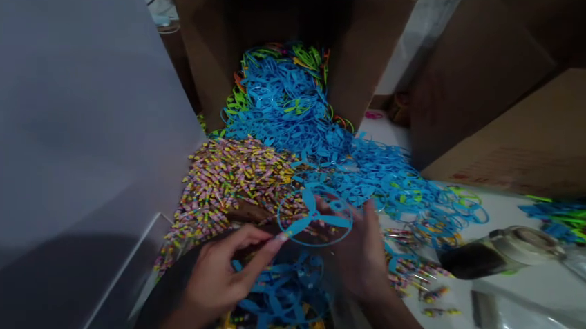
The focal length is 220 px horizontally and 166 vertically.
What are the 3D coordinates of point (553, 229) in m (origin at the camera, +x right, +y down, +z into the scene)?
(0.669, 0.224, 0.628)

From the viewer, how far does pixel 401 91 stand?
3.381 ft

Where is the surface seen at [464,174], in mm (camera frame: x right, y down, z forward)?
(477, 37, 654)

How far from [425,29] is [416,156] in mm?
650

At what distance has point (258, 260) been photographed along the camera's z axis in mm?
232

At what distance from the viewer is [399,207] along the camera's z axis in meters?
0.596

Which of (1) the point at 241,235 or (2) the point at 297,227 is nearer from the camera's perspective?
(1) the point at 241,235

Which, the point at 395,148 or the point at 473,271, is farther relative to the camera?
the point at 395,148

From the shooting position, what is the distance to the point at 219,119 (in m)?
0.730

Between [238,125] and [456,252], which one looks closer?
[456,252]

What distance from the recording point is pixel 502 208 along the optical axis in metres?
0.677

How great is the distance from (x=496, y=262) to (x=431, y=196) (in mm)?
241

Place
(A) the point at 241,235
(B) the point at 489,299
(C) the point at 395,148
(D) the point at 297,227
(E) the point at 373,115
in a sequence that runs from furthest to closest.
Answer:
(E) the point at 373,115 > (C) the point at 395,148 > (B) the point at 489,299 > (D) the point at 297,227 > (A) the point at 241,235

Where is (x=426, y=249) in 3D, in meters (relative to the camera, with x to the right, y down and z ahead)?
(0.295, 0.253, 0.522)

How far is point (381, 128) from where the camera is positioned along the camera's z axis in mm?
1009

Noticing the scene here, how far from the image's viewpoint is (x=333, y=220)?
28.4 cm

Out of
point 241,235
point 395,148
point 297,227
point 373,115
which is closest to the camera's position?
point 241,235

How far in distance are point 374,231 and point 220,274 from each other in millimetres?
178

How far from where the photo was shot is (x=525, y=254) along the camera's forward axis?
36.8 centimetres

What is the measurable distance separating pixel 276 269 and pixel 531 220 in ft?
2.380

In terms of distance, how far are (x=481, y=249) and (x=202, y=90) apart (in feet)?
2.628

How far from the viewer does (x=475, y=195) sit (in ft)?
2.304

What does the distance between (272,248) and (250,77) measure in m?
0.744
